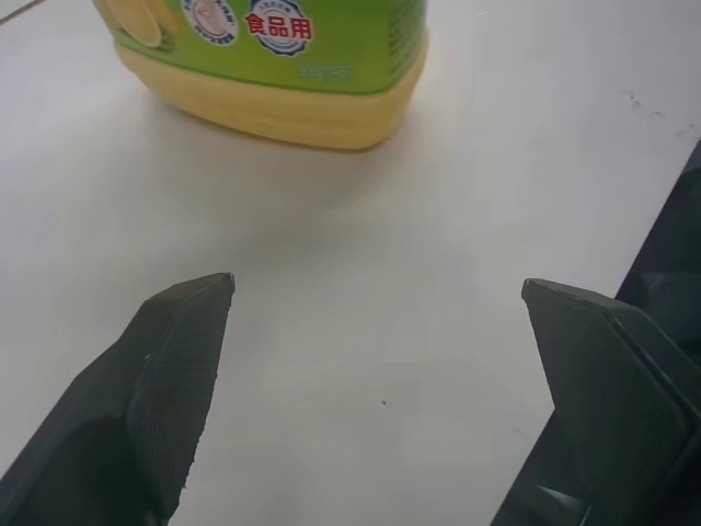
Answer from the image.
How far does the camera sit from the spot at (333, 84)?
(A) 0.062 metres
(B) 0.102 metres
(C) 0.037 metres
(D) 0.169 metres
D
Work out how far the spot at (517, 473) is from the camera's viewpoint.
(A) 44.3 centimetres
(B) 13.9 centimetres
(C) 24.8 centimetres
B
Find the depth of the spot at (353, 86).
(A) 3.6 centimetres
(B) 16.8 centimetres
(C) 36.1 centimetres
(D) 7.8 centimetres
B
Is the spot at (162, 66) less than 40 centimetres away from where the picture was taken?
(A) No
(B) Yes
B
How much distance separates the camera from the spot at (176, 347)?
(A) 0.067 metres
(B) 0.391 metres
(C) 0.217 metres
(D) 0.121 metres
A
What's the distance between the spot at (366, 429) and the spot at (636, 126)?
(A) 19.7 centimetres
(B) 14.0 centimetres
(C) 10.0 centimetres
A
